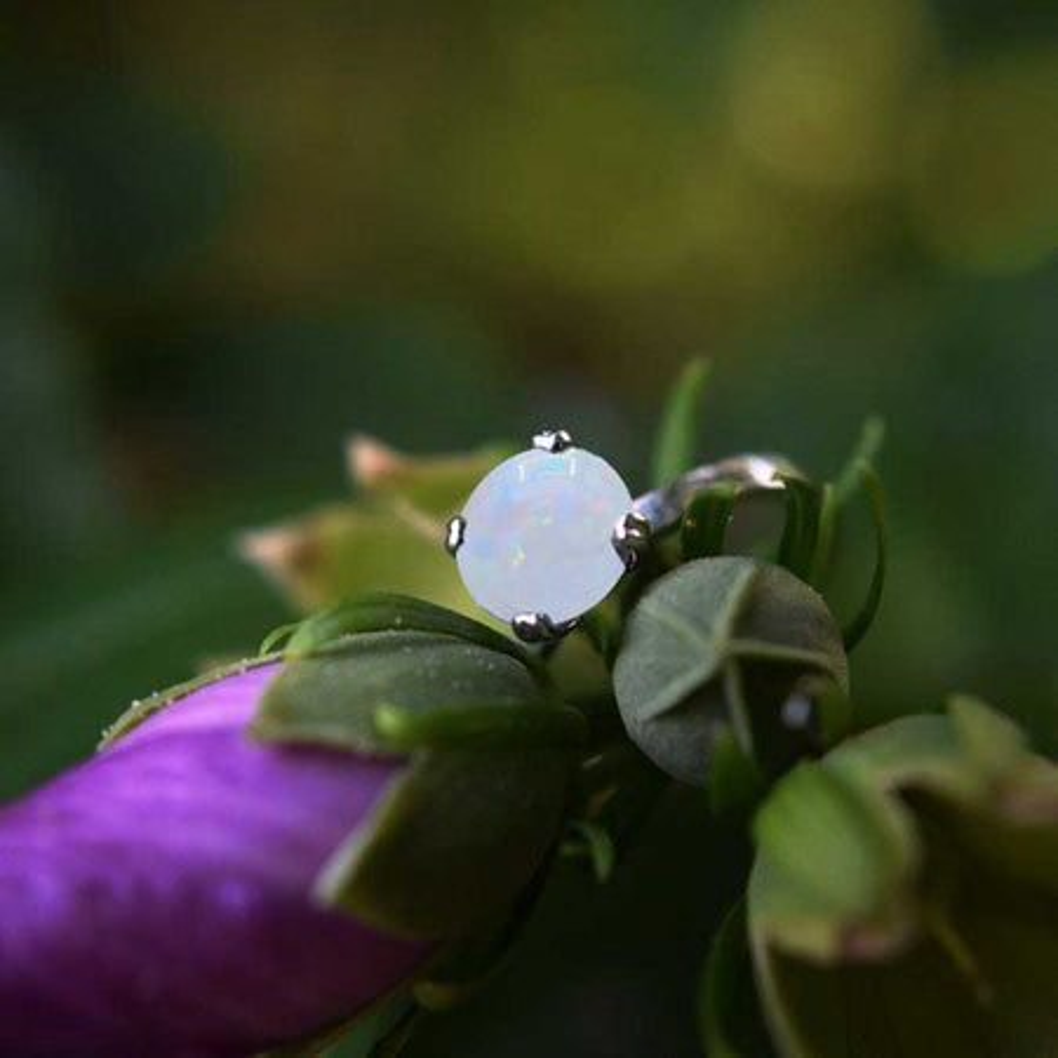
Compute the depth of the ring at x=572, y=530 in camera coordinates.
It's 9.6 cm away.
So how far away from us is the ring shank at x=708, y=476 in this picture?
It's about 10.1 cm away.
